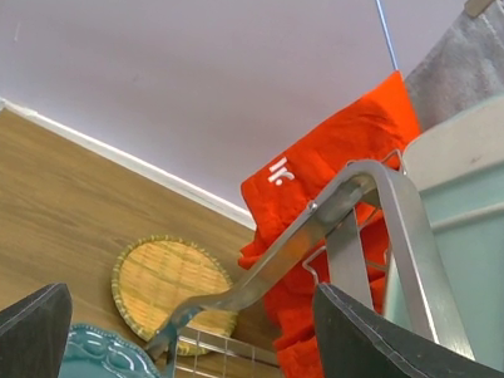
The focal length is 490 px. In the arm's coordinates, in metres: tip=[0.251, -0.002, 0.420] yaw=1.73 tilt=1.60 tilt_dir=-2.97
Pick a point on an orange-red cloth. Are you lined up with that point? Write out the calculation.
Orange-red cloth: pixel (378, 123)
Going straight down, the gripper lands: below the picture
Gap right in the picture ~ 0.231 m
Gap up in the picture ~ 0.323 m
Picture right, in the arm's axes = (cos(yaw), sin(yaw)) = (cos(1.73), sin(1.73)) = (-0.159, 0.987)
Picture up, in the arm's axes = (-sin(yaw), cos(yaw)) = (-0.987, -0.159)
Move = gap right * picture right + gap up * picture up = 0.231 * (-0.159, 0.987) + 0.323 * (-0.987, -0.159) = (-0.356, 0.177) m
Target = tip + move = (0.251, -0.002) + (-0.356, 0.177) = (-0.105, 0.175) m
Distance to move = sqrt((-0.356)**2 + 0.177**2) = 0.398 m
Lined up (within 0.02 m)? 0.398 >= 0.02, so no
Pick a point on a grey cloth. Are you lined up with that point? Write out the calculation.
Grey cloth: pixel (480, 57)
Going straight down, the gripper lands: below the picture
Gap right in the picture ~ 0.282 m
Gap up in the picture ~ 0.343 m
Picture right, in the arm's axes = (cos(yaw), sin(yaw)) = (cos(1.73), sin(1.73)) = (-0.159, 0.987)
Picture up, in the arm's axes = (-sin(yaw), cos(yaw)) = (-0.987, -0.159)
Move = gap right * picture right + gap up * picture up = 0.282 * (-0.159, 0.987) + 0.343 * (-0.987, -0.159) = (-0.383, 0.224) m
Target = tip + move = (0.251, -0.002) + (-0.383, 0.224) = (-0.132, 0.222) m
Distance to move = sqrt((-0.383)**2 + 0.224**2) = 0.444 m
Lined up (within 0.02 m)? 0.444 >= 0.02, so no
